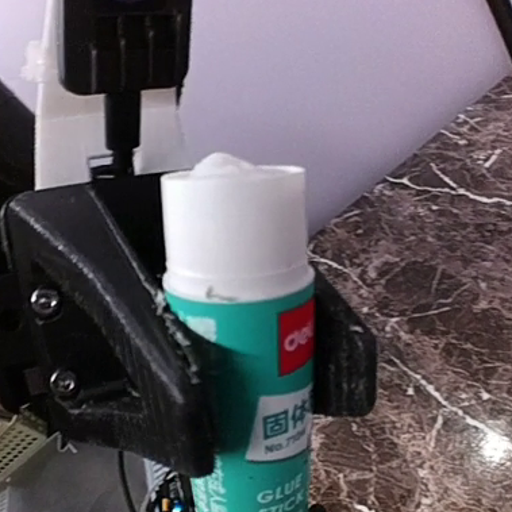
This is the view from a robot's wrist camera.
Wider than 0.33 inches? I mean the white cap. Return JSON. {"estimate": true}
